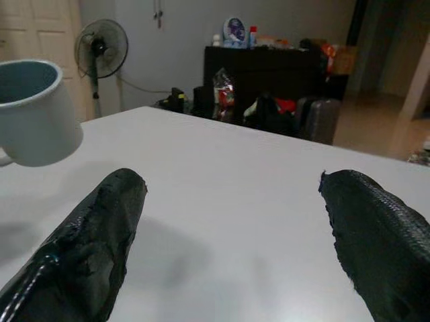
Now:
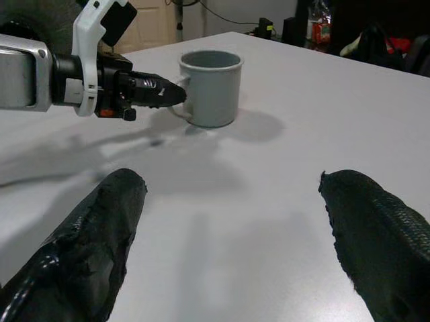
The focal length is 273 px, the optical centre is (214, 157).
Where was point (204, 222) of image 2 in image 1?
[138, 283]
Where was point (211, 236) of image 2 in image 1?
[146, 294]
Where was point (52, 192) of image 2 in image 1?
out of view
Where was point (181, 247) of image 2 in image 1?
[117, 311]
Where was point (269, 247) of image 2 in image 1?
[198, 293]
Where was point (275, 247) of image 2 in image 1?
[202, 291]
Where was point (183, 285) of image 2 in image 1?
out of view
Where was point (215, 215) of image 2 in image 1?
[147, 274]
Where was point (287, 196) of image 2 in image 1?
[208, 246]
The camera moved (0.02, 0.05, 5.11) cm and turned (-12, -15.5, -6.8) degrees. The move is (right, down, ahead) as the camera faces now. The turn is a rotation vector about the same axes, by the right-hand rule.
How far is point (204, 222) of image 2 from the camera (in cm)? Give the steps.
Match in image 1: (138, 283)
Lens distortion: small
Without the rotation = (138, 283) rotated by (12, 15.5, 6.8) degrees = (207, 211)
Shift in y = 211 - 222 = -11 px
Pixels from centre = 211 - 157 = 54 px
Depth = (focal length * move down - pixels from centre * move ahead) / shift = (273 * 0.05 - 54 * 5.11) / (-11) = (13.65 - 275.94) / (-11) = -262.29 / (-11) = 23.8 cm
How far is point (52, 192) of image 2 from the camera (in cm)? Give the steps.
Match in image 1: out of view, so can't triangulate
Depth by eye ≈ 26.8 cm
